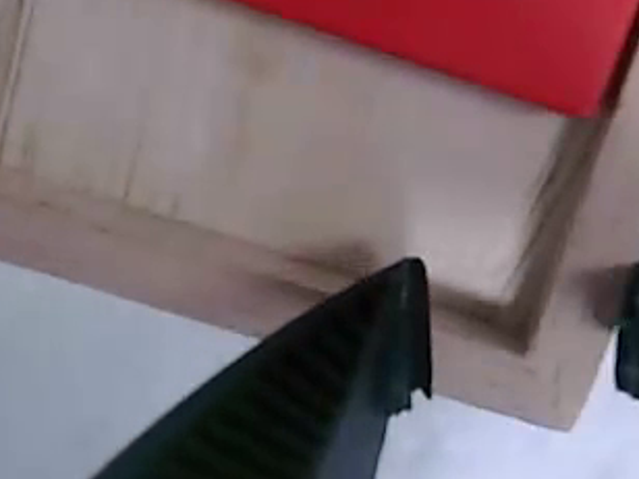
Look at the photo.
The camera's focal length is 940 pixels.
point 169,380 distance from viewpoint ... 15.6 cm
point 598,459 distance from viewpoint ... 15.4 cm
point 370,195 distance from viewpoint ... 14.1 cm
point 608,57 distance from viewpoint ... 12.4 cm
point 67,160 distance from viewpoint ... 14.7 cm
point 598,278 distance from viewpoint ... 13.3 cm
